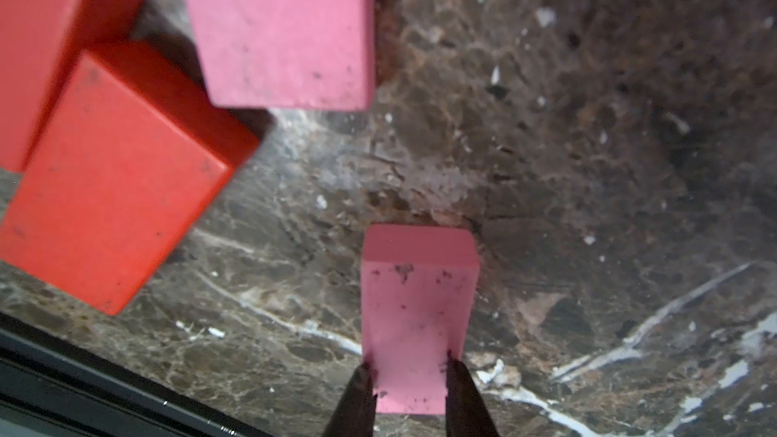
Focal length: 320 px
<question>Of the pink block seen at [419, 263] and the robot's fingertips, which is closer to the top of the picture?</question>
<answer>The pink block seen at [419, 263].</answer>
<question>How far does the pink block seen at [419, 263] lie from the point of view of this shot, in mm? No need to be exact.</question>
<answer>Approximately 79 mm.</answer>
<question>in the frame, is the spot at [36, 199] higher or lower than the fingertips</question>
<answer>Higher.</answer>
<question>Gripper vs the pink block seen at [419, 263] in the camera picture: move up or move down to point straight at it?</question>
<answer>Up.</answer>
